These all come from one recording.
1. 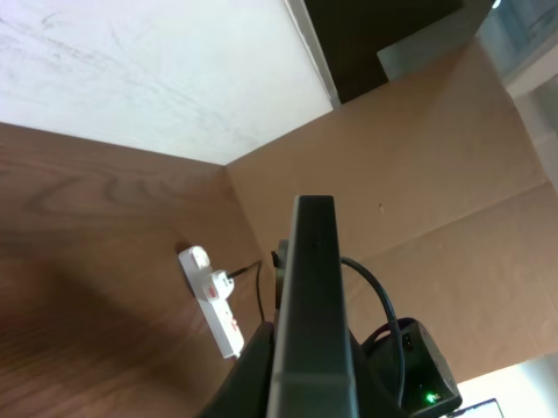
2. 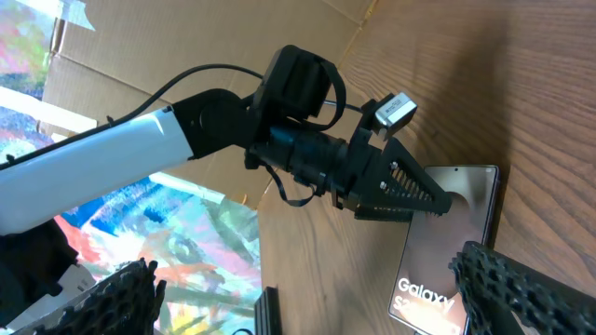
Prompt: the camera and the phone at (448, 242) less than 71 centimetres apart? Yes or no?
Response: yes

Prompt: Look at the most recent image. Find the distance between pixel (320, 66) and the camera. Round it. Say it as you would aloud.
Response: thirty-one centimetres

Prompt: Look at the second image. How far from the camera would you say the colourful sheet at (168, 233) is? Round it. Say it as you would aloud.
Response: ninety-nine centimetres

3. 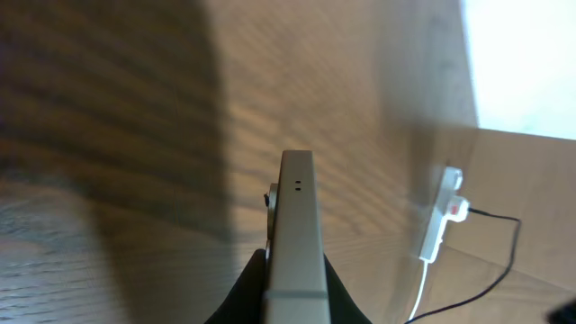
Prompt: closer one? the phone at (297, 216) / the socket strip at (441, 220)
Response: the phone

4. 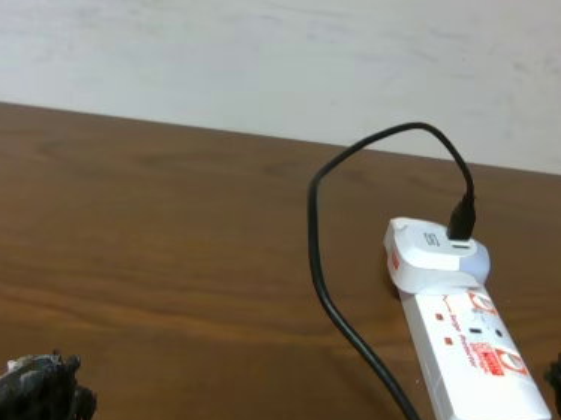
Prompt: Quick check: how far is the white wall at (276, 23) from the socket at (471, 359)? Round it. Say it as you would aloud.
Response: forty-two centimetres

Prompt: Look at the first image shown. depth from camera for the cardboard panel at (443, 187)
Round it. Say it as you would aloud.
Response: ninety-six centimetres

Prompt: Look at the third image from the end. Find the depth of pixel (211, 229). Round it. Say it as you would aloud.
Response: one hundred centimetres

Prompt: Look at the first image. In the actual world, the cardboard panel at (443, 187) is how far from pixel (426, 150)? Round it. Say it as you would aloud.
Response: eleven centimetres

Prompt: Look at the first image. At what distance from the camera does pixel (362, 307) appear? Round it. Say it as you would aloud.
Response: one hundred one centimetres

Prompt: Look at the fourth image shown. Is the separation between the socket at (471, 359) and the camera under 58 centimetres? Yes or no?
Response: yes

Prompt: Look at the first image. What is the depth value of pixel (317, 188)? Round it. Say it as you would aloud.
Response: one hundred five centimetres

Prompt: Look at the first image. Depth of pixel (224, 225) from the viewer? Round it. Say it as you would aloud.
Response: ninety-five centimetres

